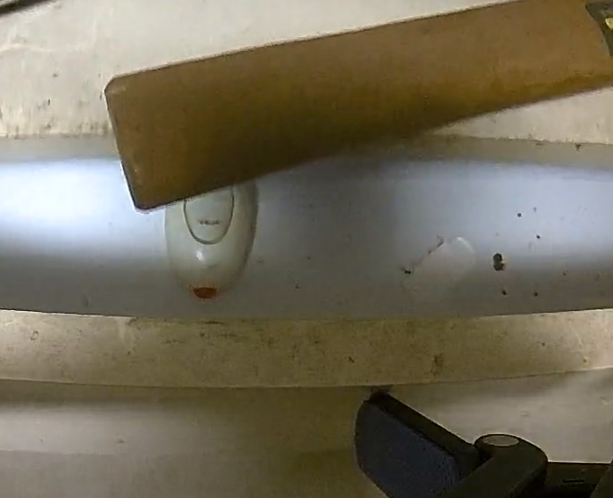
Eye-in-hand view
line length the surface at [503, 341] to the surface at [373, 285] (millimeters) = 110
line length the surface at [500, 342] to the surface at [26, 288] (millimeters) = 171
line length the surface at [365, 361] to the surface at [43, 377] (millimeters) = 62
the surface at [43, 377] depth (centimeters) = 11
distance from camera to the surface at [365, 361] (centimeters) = 13
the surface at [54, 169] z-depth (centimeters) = 25
